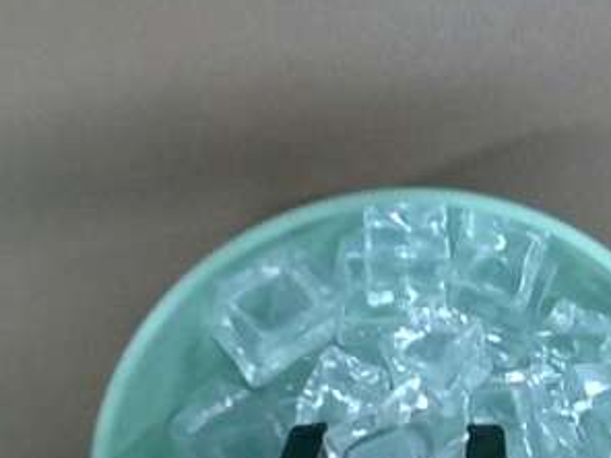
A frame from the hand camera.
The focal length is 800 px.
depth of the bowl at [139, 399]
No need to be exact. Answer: About 18 cm from the camera.
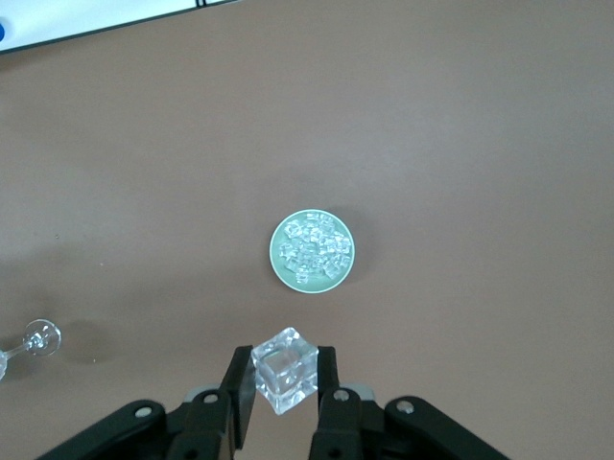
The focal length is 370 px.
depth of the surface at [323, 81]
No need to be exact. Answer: About 62 cm from the camera.
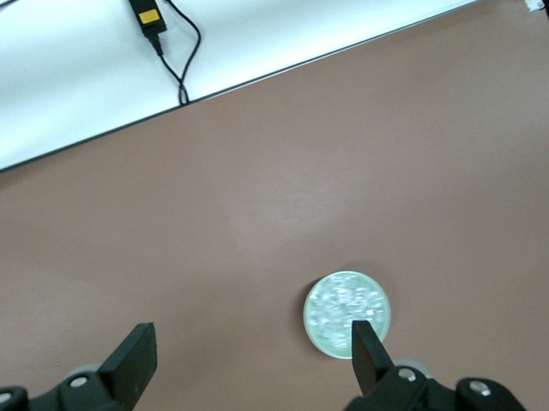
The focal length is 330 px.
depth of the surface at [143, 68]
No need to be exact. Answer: About 59 cm from the camera.
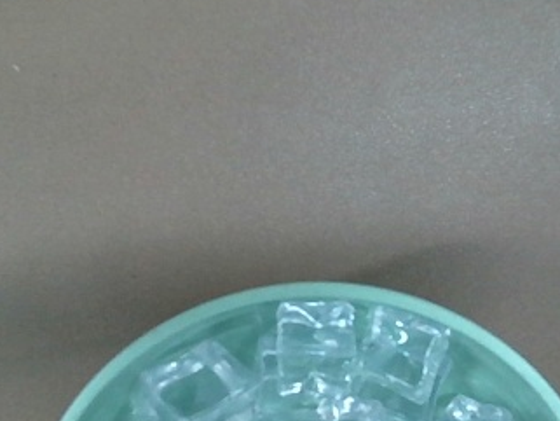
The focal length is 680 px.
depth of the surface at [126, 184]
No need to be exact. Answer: About 20 cm from the camera.
